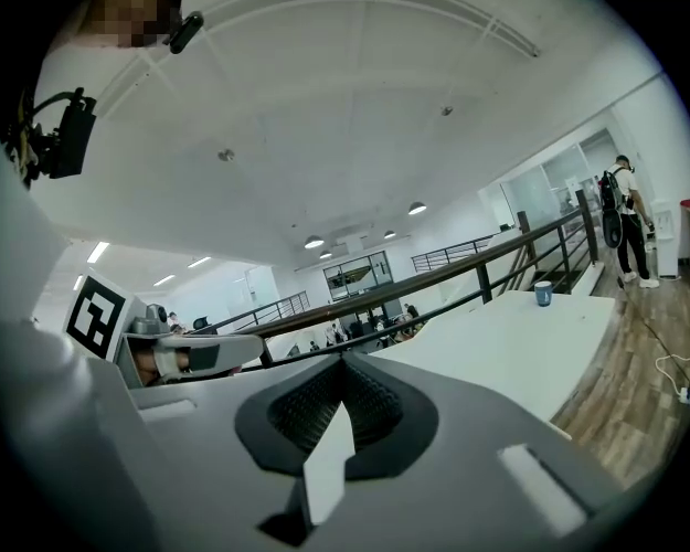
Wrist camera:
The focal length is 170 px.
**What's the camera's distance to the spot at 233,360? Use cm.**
The camera is 12.4 cm from the spot at 233,360.

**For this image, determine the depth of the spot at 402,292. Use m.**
I'd say 0.847 m.

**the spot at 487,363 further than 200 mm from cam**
Yes

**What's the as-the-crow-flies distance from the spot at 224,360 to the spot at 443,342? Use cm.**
It's about 75.9 cm.

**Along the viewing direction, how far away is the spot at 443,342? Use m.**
I'd estimate 0.624 m.

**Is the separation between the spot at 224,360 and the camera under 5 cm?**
No

